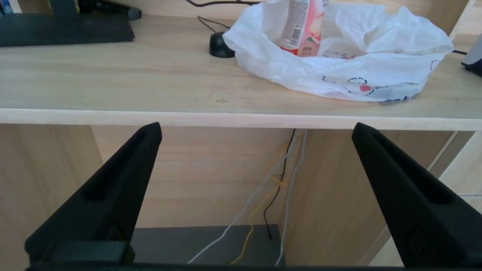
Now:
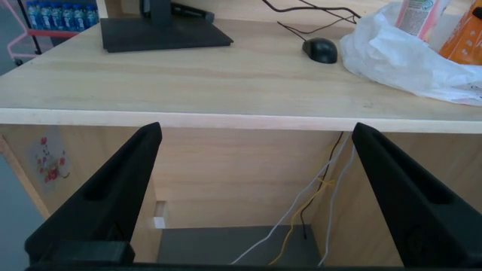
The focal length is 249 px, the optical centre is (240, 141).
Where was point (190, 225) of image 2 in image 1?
[153, 223]
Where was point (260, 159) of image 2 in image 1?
[214, 157]
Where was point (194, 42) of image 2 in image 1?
[89, 37]
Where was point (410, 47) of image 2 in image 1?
[259, 38]
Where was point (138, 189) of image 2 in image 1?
on the gripper
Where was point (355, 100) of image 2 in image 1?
[212, 94]
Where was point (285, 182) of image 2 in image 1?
[243, 181]
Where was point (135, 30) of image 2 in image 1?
[34, 25]
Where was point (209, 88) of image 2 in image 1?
[60, 83]
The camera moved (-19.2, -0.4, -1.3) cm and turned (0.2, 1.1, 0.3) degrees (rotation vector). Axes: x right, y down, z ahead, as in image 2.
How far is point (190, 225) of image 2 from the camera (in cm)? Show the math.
Same point in image 1: (153, 223)
Lens distortion: small
Corrected for the turn = (153, 223) rotated by (-0.2, -1.1, -0.3) degrees = (148, 225)
Disparity in x = 148 − 190 = -42 px
Pixels from centre = 148 − 240 = -92 px
Depth = (focal length × move right − pixels from centre × move ahead) ÷ disparity = (249 × (-19.2) − (-92) × (-1.3)) ÷ (-42) = (-4780.8 − 119.6) ÷ (-42) = -4900.4 ÷ (-42) = 116.7 cm
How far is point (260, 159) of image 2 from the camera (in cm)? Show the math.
Same point in image 1: (214, 157)
Lens distortion: small
Corrected for the turn = (214, 157) rotated by (-0.2, -1.1, -0.3) degrees = (209, 158)
Disparity in x = 209 − 260 = -51 px
Pixels from centre = 209 − 240 = -31 px
Depth = (focal length × move right − pixels from centre × move ahead) ÷ disparity = (249 × (-19.2) − (-31) × (-1.3)) ÷ (-51) = (-4780.8 − 40.3) ÷ (-51) = -4821.1 ÷ (-51) = 94.5 cm
